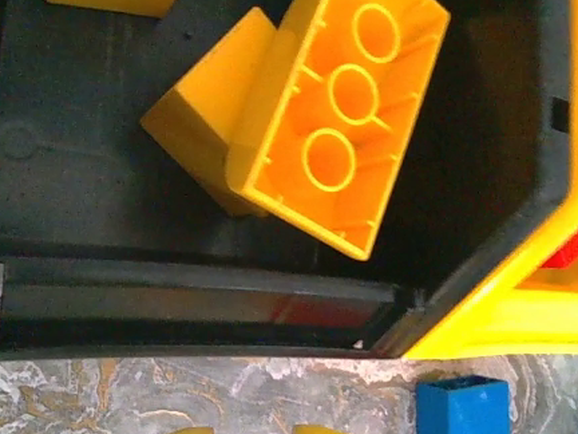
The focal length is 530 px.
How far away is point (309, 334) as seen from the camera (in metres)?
0.132

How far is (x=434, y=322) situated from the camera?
137 millimetres

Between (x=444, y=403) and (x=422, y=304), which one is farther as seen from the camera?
(x=444, y=403)

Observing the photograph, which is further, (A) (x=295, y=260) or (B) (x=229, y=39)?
(A) (x=295, y=260)

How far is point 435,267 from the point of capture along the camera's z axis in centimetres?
13.0

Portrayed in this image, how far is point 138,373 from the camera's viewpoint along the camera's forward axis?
0.141 m

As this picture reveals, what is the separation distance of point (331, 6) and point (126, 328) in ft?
0.270

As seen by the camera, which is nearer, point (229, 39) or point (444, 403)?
point (229, 39)

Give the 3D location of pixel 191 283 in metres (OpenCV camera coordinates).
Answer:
(-0.020, 0.013, 0.104)

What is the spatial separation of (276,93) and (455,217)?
5.1 centimetres

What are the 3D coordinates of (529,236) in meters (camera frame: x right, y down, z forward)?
(0.053, 0.005, 0.121)

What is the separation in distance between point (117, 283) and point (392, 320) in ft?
0.230

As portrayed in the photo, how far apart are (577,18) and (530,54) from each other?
0.015 m

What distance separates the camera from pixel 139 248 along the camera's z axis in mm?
142

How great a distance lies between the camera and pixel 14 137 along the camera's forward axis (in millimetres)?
127

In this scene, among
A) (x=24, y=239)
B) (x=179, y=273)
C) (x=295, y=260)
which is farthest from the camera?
(x=295, y=260)

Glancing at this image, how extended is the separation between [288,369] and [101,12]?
4.65 inches

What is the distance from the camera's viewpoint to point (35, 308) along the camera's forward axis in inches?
3.68

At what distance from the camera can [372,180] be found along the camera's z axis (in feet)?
0.387

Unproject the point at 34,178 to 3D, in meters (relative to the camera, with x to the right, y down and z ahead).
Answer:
(-0.065, -0.010, 0.129)

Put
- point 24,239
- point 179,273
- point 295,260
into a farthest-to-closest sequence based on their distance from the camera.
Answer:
point 295,260 → point 24,239 → point 179,273

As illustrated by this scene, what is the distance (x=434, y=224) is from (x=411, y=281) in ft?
0.051

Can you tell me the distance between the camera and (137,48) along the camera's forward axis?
147 millimetres
